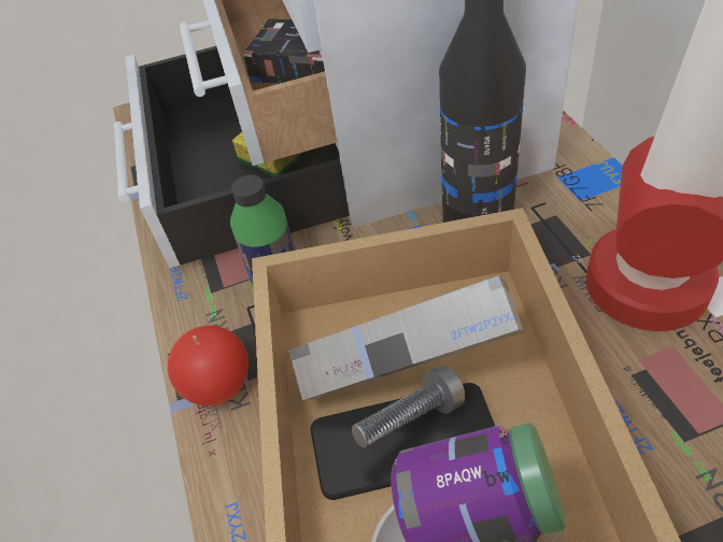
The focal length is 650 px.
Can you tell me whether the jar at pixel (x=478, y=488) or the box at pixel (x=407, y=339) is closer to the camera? jar
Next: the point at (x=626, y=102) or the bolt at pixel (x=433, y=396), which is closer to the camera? bolt at pixel (x=433, y=396)
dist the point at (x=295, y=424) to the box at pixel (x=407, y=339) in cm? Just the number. 13
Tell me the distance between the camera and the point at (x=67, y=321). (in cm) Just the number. 182
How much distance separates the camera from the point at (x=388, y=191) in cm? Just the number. 71
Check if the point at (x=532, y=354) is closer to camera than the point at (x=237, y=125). Yes.
